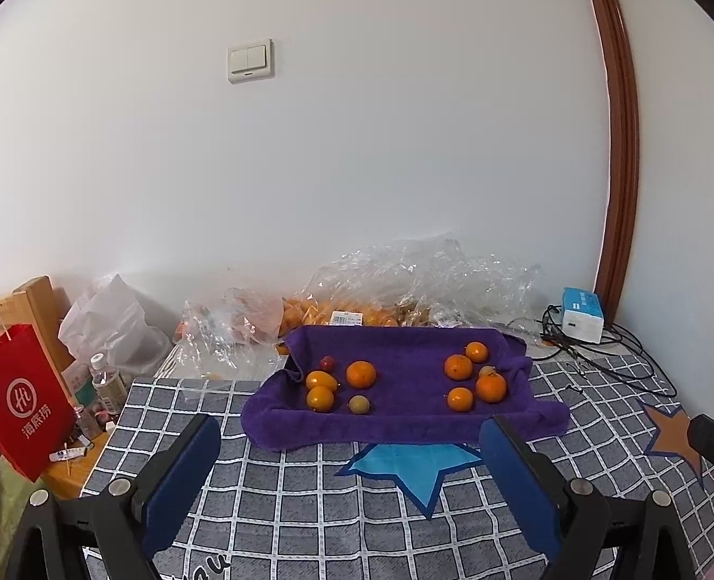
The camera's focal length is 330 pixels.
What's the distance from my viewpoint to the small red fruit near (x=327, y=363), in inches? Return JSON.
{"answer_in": 18.2}
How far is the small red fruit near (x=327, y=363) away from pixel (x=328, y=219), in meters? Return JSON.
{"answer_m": 0.288}
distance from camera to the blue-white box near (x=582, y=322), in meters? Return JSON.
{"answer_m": 0.525}
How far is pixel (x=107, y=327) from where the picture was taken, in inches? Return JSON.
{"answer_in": 19.8}
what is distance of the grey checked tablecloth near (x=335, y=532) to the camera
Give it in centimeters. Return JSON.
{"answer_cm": 24.0}
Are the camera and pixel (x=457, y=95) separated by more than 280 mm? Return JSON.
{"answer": true}
